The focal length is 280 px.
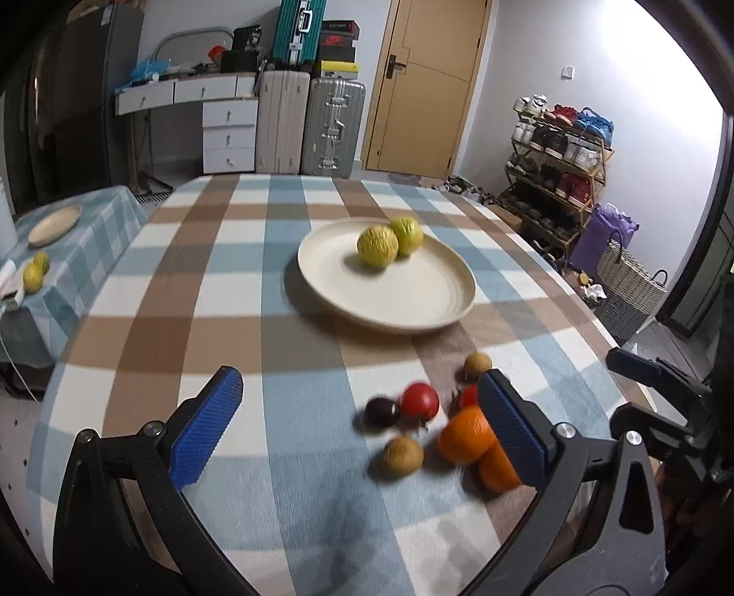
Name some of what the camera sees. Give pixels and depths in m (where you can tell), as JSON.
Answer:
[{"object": "cream plate", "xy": [413, 302], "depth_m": 0.341}, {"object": "side table", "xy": [92, 256]}, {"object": "shoe rack", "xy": [555, 160]}]

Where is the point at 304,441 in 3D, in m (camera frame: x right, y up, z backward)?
(-0.043, -0.120, -0.192)

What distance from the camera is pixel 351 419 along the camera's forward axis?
21.5cm

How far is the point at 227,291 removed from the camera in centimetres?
30.2

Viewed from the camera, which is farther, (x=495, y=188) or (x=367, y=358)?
(x=495, y=188)

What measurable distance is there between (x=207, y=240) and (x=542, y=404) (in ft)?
1.627

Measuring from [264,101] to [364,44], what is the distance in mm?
1270

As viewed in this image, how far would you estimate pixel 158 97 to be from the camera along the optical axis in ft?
3.934

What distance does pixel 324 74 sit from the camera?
158.8 cm

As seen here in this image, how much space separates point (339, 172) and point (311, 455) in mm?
2074

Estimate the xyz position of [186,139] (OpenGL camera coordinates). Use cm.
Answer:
(-154.5, 131.1, -190.3)

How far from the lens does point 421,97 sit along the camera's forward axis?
2.411 meters

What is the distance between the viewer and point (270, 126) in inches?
64.48

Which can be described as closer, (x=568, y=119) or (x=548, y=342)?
(x=548, y=342)

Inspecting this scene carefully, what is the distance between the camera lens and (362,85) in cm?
162.0

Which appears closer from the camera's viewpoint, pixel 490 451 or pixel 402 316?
pixel 490 451

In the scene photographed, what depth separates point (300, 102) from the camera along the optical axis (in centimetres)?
157.4

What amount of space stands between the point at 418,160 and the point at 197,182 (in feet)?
9.300
